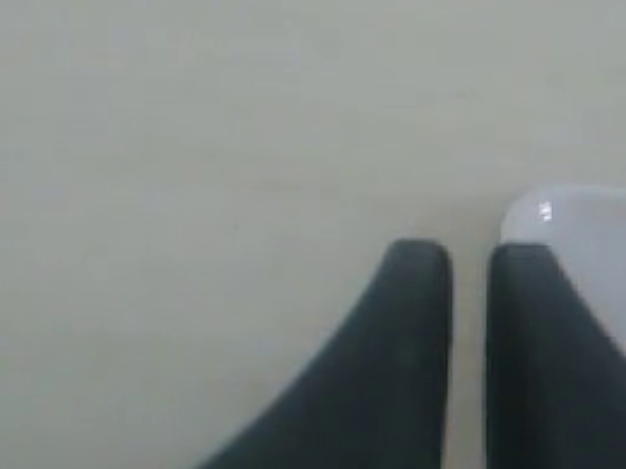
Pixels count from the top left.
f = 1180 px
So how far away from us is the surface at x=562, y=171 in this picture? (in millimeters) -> Its depth is about 444 millimeters.
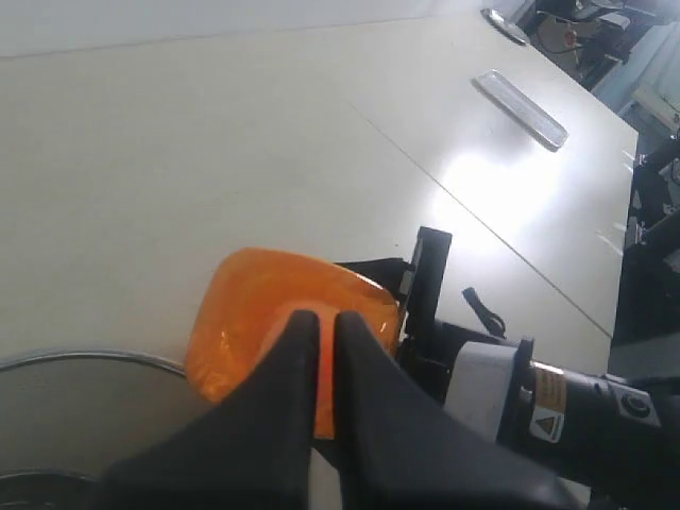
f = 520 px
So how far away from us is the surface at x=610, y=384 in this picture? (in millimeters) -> Its depth is about 268 millimeters.
